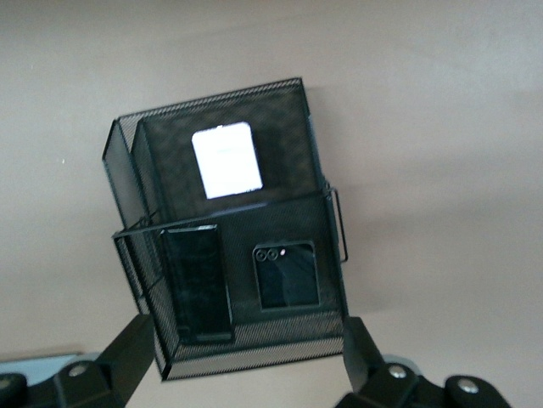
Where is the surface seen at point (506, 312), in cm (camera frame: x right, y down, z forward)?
(37.8, 17.4, 52.9)

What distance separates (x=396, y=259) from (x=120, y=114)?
0.480 meters

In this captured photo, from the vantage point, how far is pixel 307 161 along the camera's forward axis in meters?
0.491

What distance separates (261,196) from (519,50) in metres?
0.411

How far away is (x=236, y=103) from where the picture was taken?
0.475 metres

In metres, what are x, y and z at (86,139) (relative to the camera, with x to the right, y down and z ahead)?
(-0.286, -0.100, 0.499)

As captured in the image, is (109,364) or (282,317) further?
(282,317)

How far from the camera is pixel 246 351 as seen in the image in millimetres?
426

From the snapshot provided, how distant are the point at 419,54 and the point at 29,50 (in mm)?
559

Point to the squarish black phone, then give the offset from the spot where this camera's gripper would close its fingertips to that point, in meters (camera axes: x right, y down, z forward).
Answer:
(287, 273), offset (0.027, 0.019, 0.220)

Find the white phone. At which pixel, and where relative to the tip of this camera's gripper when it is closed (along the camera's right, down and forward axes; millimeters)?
(226,159), offset (-59, -129, 330)

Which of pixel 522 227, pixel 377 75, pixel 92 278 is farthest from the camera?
pixel 92 278

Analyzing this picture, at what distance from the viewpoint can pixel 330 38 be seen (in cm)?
45.2

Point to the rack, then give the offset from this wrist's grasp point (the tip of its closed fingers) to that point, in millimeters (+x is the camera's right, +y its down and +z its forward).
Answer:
(136, 127), offset (-183, -170, 298)

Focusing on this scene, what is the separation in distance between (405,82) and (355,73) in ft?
0.231

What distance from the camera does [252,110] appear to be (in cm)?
47.7

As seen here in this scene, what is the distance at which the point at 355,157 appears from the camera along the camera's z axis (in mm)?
486

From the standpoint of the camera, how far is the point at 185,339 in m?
0.464

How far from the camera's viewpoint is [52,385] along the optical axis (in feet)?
0.343

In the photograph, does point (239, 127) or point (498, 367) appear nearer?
point (239, 127)

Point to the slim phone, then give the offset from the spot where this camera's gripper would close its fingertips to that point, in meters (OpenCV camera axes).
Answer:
[195, 283], offset (-0.096, 0.047, 0.286)
